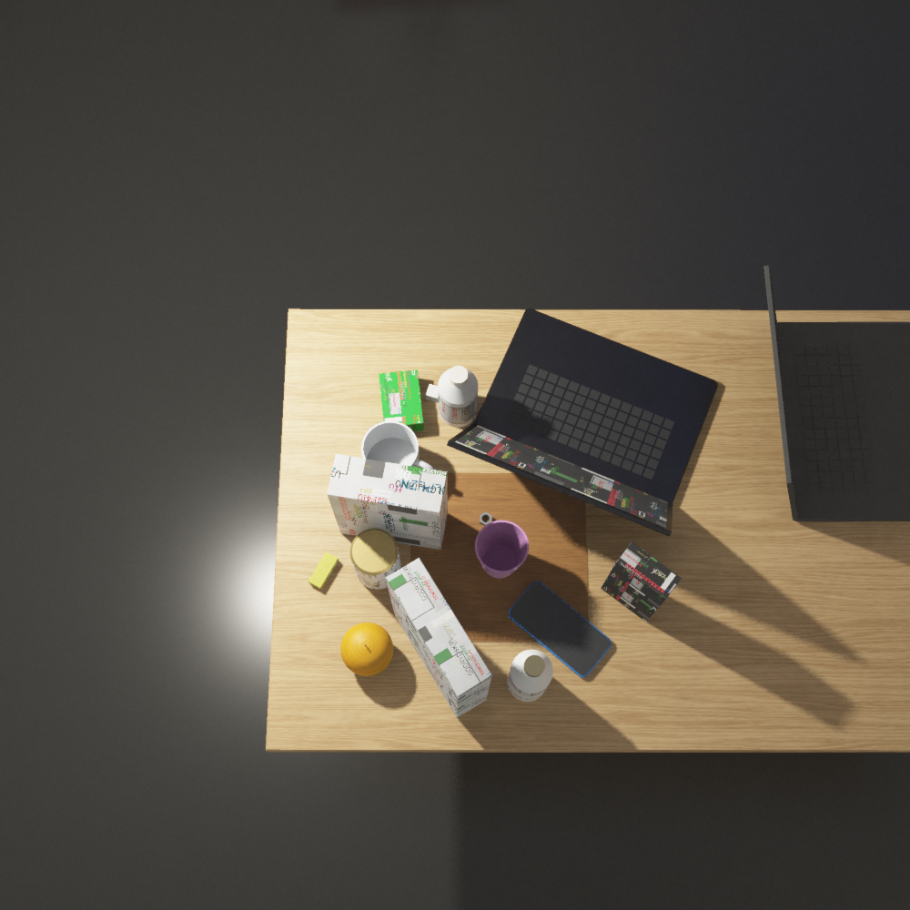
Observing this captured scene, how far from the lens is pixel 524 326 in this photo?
1984 mm

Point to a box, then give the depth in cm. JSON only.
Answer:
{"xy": [389, 500], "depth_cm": 166.5}

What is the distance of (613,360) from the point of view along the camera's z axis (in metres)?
1.964

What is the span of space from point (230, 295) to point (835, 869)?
6.342 feet

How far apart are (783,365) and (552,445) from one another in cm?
42.4

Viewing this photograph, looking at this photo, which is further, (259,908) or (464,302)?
(464,302)

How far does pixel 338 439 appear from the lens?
1929 millimetres

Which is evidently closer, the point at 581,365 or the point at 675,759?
the point at 581,365

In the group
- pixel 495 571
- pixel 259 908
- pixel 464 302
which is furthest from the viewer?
pixel 464 302

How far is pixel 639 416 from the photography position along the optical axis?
1931 mm

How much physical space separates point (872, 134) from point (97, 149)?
6.707 feet

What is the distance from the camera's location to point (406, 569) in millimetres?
1575

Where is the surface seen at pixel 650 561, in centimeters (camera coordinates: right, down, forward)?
(28.5, 15.6, 167.6)

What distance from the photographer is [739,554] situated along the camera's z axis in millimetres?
1868

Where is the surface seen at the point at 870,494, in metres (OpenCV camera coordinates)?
(0.683, 0.065, 1.889)

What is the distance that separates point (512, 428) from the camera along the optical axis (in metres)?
1.924

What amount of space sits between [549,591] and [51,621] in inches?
52.60

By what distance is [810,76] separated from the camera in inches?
122.09
